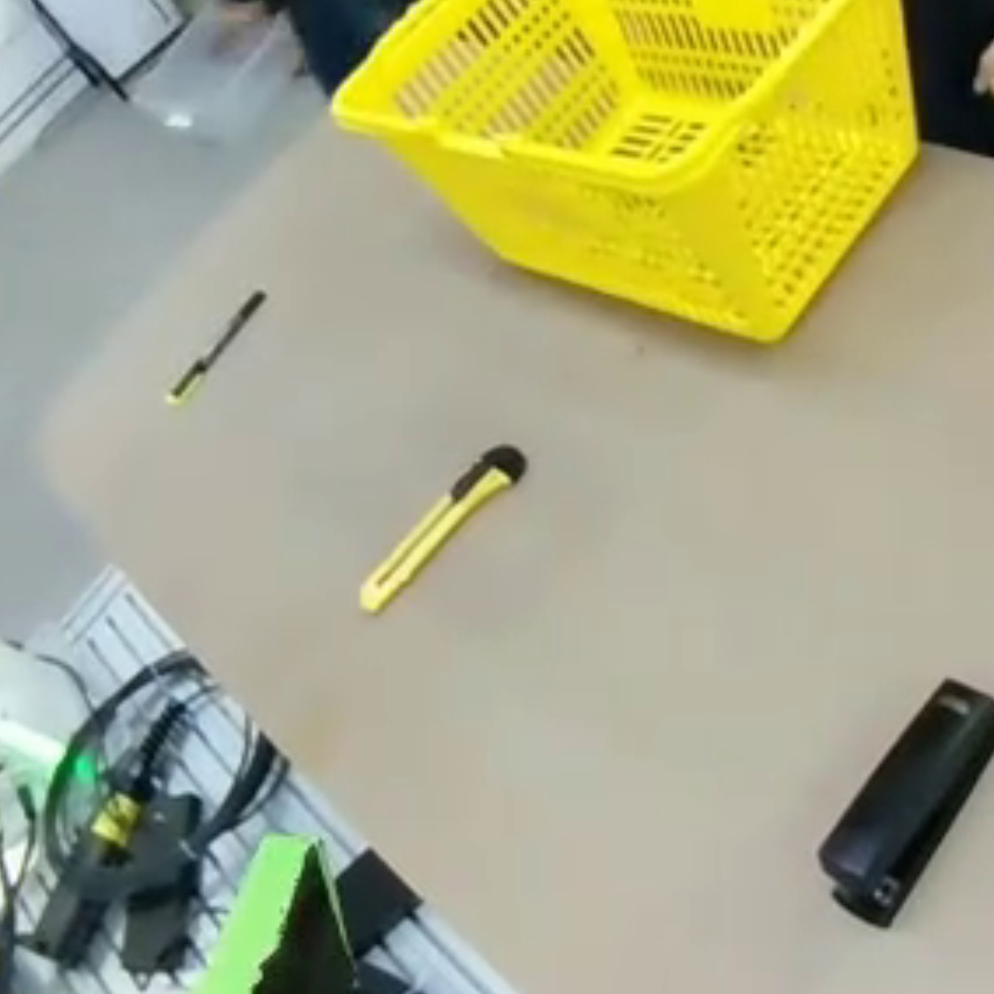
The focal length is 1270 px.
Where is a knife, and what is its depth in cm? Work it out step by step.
Position in the image: (442, 530)
Opposite edges: (361, 606), (517, 450)
Span in the image = √((517 − 361)² + (606 − 450)²) = 221 px
Physical span ≈ 14.6 cm
Depth = focal length × physical span / span in the image = 1270 × 14.6 / 221 = 83.9 cm
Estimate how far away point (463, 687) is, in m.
0.753
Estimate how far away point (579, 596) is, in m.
0.758
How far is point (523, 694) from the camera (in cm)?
73.3
